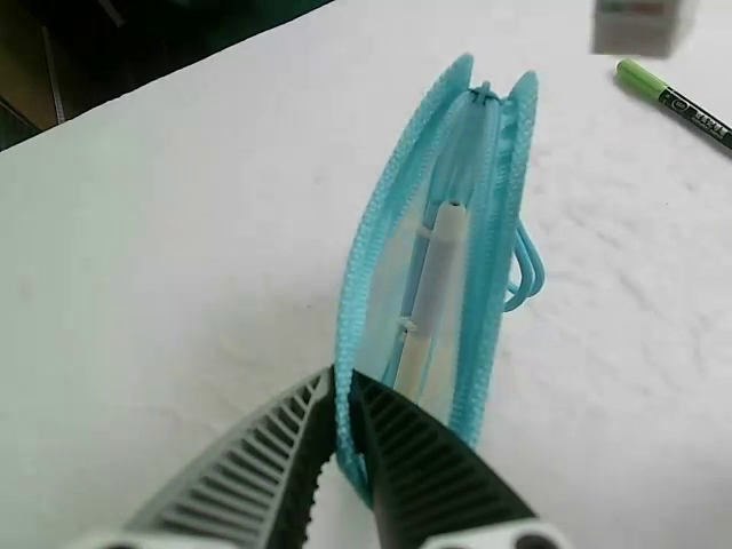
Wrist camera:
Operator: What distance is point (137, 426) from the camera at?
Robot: 0.31 meters
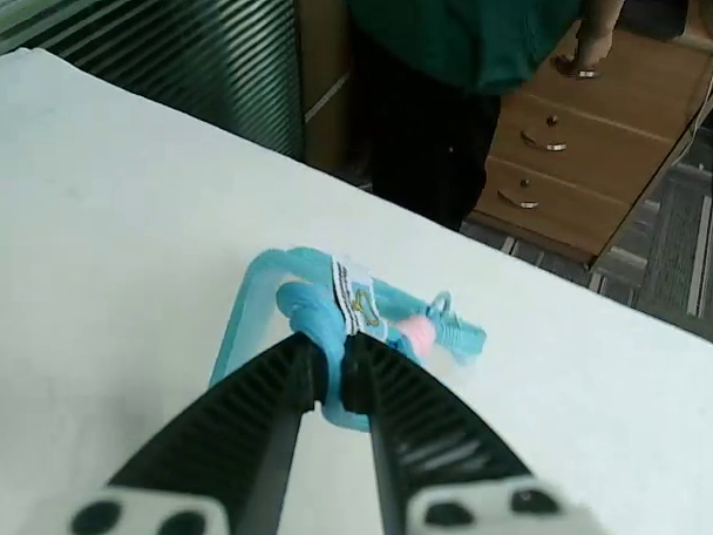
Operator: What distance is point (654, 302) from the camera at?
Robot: 1.37 meters
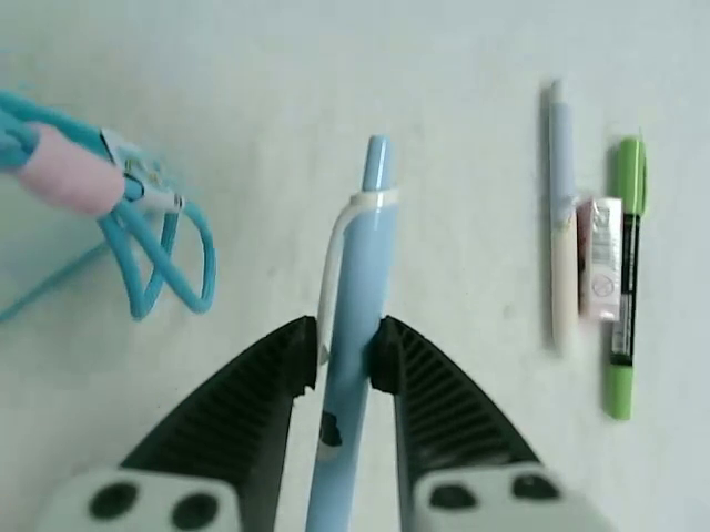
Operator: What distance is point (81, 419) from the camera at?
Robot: 0.25 meters
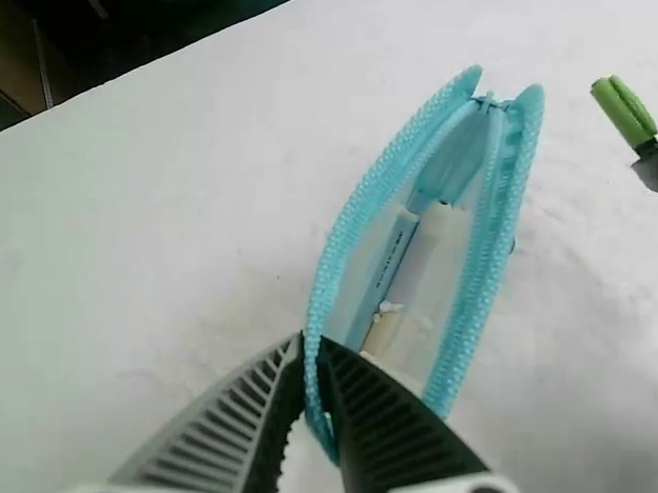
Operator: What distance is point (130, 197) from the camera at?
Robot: 0.34 meters
